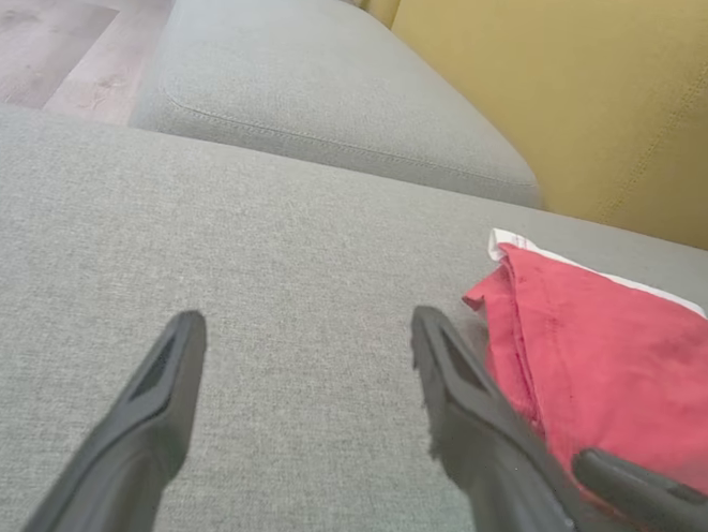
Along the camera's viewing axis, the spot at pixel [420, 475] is 217 millimetres out.
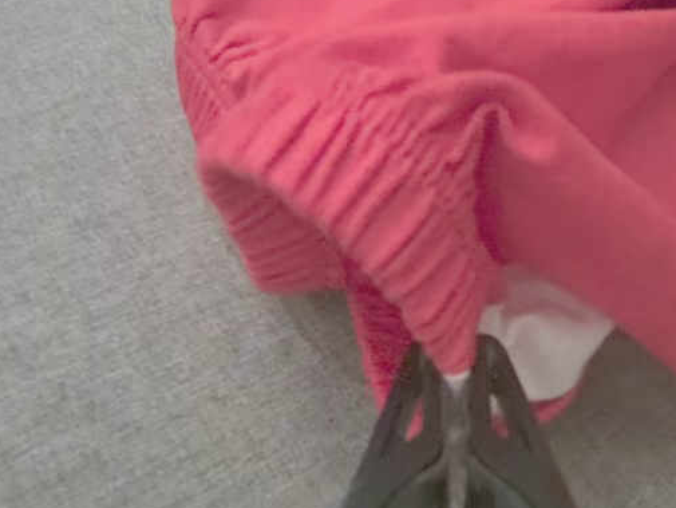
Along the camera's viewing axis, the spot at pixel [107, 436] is 130 millimetres out.
